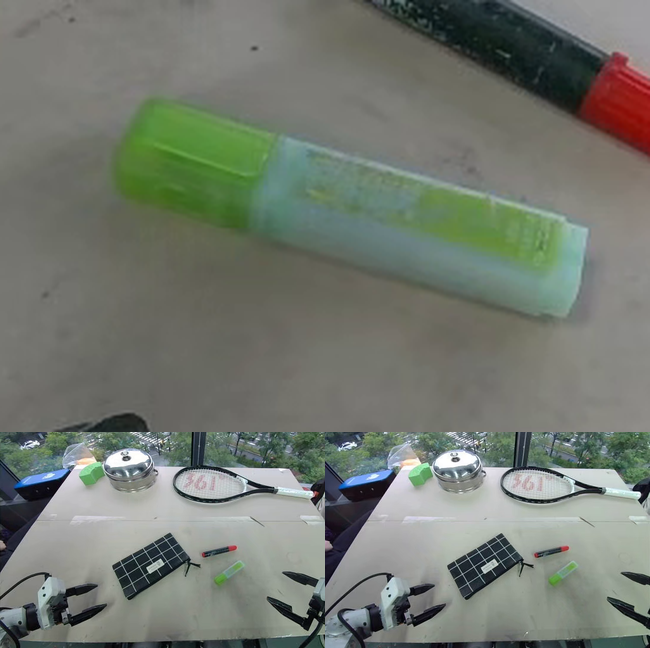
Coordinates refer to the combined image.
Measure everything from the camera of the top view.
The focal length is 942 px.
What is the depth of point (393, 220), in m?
0.21
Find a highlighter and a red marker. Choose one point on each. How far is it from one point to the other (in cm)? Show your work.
Highlighter: pixel (352, 211), depth ≈ 20.6 cm
Red marker: pixel (508, 32), depth ≈ 23.9 cm
Gap in the image plane ≈ 6.4 cm
Depth gap = 23.9 − 20.6 = 3.3 cm
Distance = √(gap in the image plane² + depth gap²) = √(6.4² + 3.3²) = 7.2 cm
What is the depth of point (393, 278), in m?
0.20
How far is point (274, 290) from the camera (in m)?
0.20
